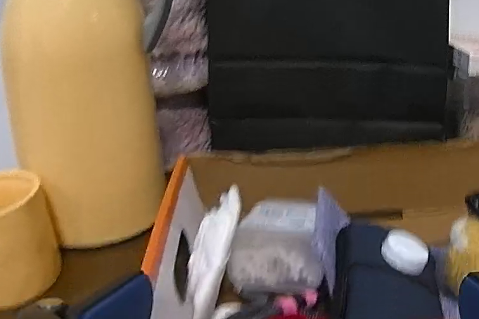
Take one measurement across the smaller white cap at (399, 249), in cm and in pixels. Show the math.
Real span ≈ 3.1 cm
Endpoints: (383, 241), (426, 263)
Span in pixels = √((426 - 383)² + (263 - 241)²) = 48 px
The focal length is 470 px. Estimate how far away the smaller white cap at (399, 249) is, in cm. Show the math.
Depth = focal length · real span / span in pixels = 470 · 3.1 / 48 = 30.4 cm
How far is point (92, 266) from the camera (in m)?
0.355
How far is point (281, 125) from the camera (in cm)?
50.8
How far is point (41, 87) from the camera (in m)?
0.328
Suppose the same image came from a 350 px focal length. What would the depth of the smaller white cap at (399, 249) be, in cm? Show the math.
Depth = focal length · real span / span in pixels = 350 · 3.1 / 48 = 22.6 cm
